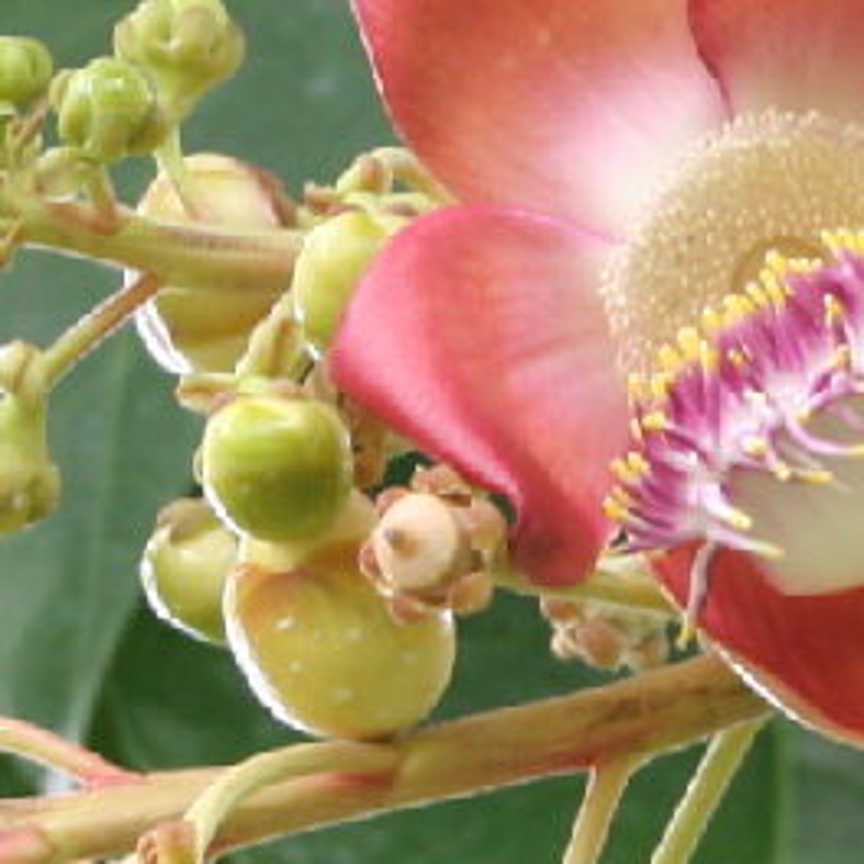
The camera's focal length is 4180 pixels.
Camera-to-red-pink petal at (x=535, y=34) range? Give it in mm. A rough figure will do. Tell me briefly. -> Roughly 422 mm.
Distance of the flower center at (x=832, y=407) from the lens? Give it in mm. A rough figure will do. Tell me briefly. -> 400 mm.
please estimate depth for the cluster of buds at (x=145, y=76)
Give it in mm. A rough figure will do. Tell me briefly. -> Close to 415 mm.
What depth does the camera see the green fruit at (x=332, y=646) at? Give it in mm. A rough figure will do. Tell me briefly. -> 401 mm from the camera.
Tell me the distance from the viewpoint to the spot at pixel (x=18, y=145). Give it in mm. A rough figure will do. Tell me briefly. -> It's about 399 mm away.
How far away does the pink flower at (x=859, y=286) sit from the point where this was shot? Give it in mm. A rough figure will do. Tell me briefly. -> Estimated at 408 mm.
